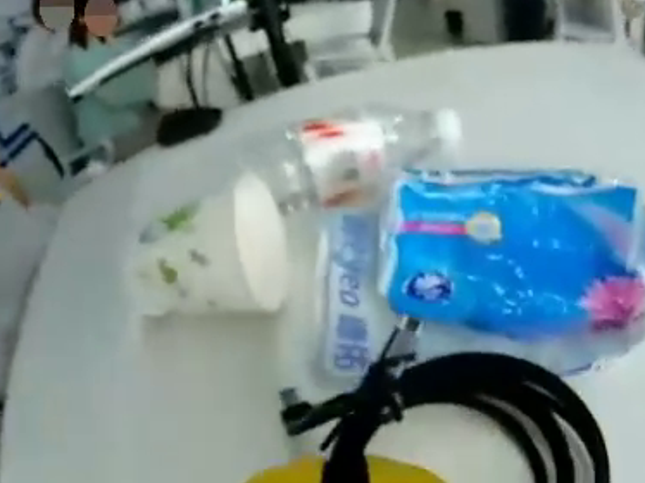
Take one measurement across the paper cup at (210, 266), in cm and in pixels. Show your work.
Physical size: about 5.7 cm
Edge pixels: (208, 196), (212, 310)
Size in pixels = sqrt((212 - 208)^2 + (310 - 196)^2) = 114 px
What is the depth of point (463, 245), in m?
0.17
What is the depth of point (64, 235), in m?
0.34
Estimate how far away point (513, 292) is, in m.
0.15
